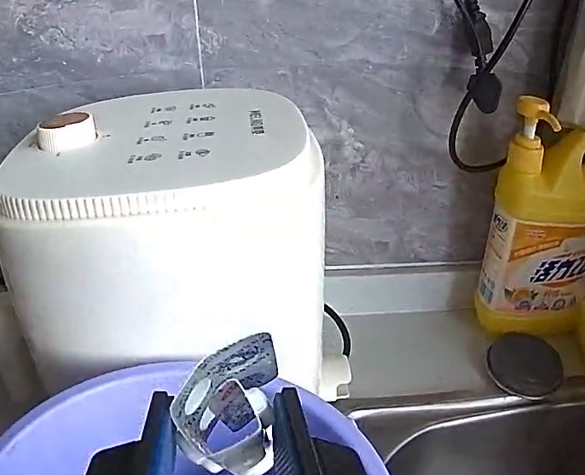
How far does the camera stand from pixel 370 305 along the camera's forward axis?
0.55m

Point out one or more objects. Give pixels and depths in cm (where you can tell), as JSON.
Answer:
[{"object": "yellow detergent bottle", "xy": [553, 231], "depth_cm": 43.9}, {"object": "clear plastic cup", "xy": [225, 427]}, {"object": "cream cooker", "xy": [161, 231], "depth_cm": 24.1}]

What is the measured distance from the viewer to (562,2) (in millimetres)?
408

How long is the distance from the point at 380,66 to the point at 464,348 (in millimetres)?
283

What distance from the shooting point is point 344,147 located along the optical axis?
0.48m

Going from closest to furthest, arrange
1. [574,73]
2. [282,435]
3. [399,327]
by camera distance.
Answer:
[282,435]
[574,73]
[399,327]

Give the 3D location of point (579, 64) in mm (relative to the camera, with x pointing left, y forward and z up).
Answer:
(-253, 390, 151)

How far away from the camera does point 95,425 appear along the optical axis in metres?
0.25

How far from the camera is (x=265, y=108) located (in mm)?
346

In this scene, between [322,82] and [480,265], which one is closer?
[322,82]

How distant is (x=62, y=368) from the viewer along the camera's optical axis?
0.28 meters

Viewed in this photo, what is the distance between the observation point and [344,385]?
419 millimetres

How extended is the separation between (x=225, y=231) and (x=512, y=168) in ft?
0.98

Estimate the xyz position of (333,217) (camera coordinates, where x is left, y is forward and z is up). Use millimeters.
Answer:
(-40, 514, 19)

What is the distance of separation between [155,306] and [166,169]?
7.1 centimetres

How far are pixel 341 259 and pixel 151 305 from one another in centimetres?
30.6

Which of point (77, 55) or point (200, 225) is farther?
point (77, 55)

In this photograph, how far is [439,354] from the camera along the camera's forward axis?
1.635ft
